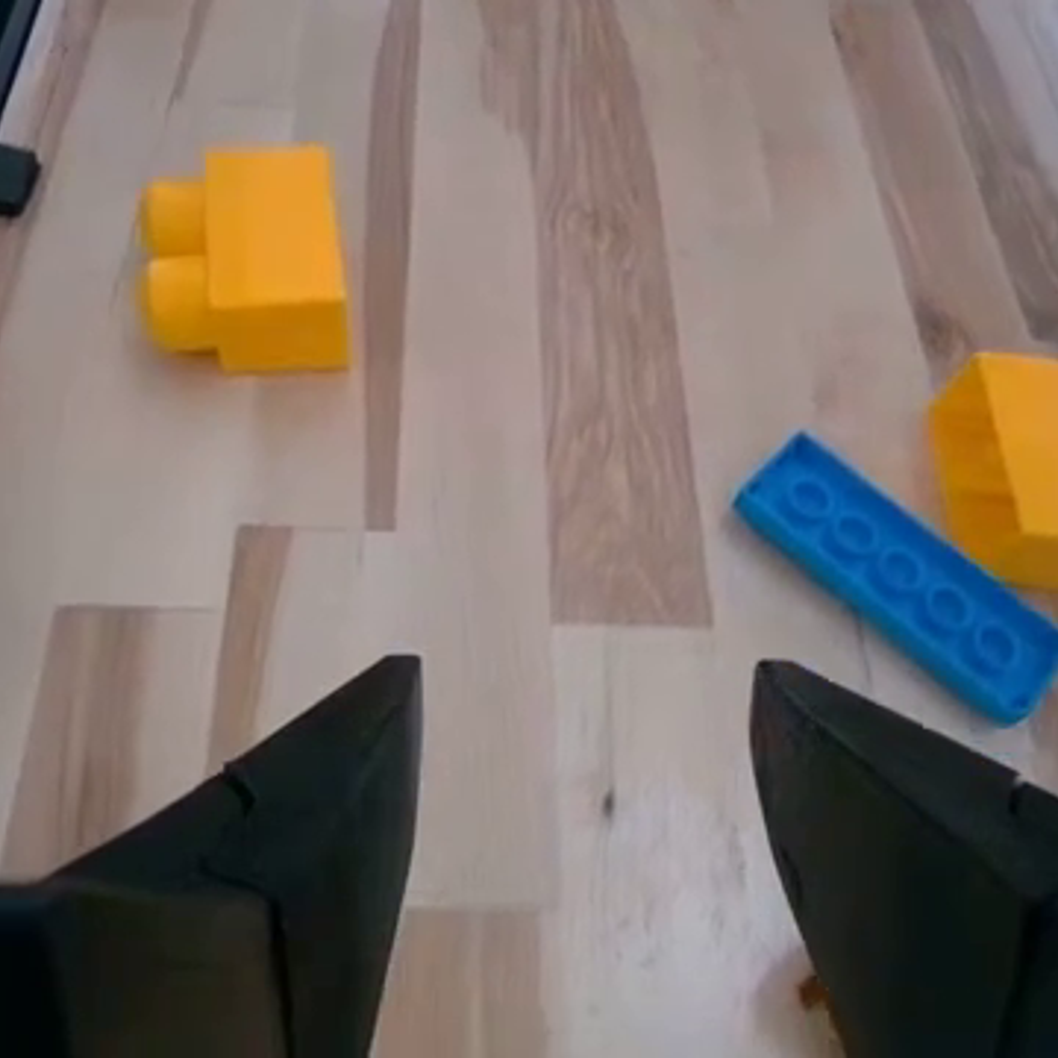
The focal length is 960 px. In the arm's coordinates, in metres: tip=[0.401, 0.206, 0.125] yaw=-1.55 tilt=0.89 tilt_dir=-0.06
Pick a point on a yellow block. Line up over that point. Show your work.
Yellow block: at (245, 263)
Where the gripper would land: (488, 897)
Gap right in the picture ≈ -0.075 m
Gap up in the picture ≈ 0.164 m
Picture right, in the arm's axes = (cos(yaw), sin(yaw)) = (cos(-1.55), sin(-1.55)) = (0.021, -1.000)
Picture up, in the arm's axes = (-sin(yaw), cos(yaw)) = (1.000, 0.021)
Move = gap right * picture right + gap up * picture up = -0.075 * (0.021, -1.000) + 0.164 * (1.000, 0.021) = (0.162, 0.078) m
Target = tip + move = (0.401, 0.206) + (0.162, 0.078) = (0.563, 0.284) m
Length of the move = sqrt(0.162^2 + 0.078^2) = 0.180 m
Already lined up (within 0.02 m)? 0.180 >= 0.02, so no
